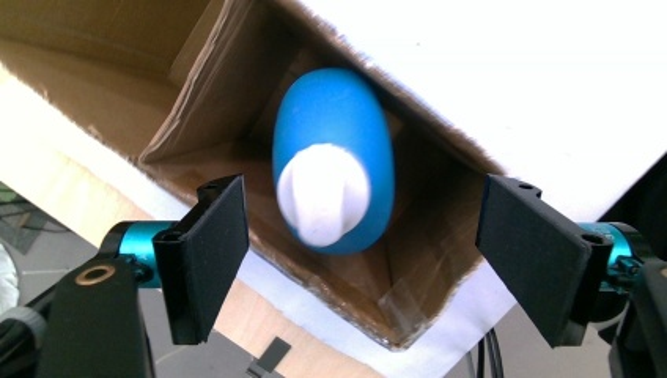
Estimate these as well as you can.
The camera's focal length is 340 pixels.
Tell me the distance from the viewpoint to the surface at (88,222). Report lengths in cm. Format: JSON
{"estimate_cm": 36.8}

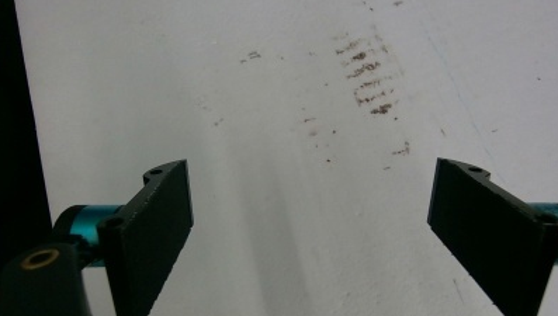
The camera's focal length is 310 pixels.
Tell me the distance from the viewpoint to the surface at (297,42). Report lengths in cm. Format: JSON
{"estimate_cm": 23.4}

